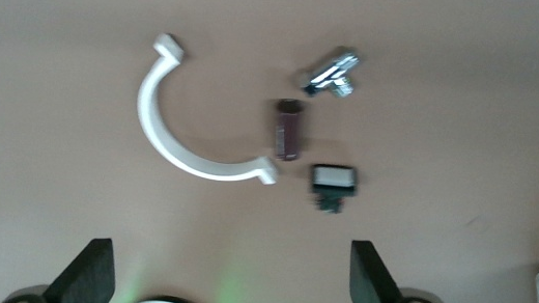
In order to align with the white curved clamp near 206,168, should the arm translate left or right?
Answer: Left.
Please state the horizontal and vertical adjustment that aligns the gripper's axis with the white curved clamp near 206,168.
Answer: Left: 0.049 metres / down: 0.032 metres.
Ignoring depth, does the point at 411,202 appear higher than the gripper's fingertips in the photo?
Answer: Yes.
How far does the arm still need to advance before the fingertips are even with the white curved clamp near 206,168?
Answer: Around 0.302 metres.
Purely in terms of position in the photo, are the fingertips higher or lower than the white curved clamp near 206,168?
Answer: Lower.
